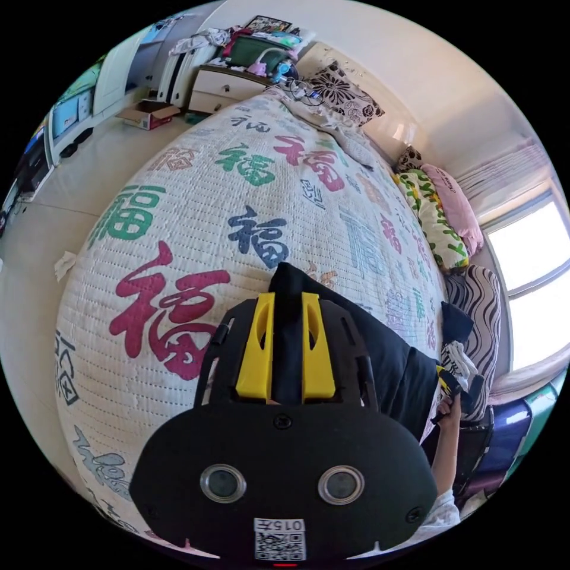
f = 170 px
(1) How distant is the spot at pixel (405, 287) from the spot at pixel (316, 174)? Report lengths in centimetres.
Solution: Approximately 39.2 cm
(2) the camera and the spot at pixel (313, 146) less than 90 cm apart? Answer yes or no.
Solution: Yes
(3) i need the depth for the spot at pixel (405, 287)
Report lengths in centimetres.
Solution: Approximately 41.7 cm
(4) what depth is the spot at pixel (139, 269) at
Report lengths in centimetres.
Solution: Approximately 13.2 cm
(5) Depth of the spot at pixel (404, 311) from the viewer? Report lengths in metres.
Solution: Approximately 0.378 m
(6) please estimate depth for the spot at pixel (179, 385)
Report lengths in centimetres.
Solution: Approximately 12.5 cm
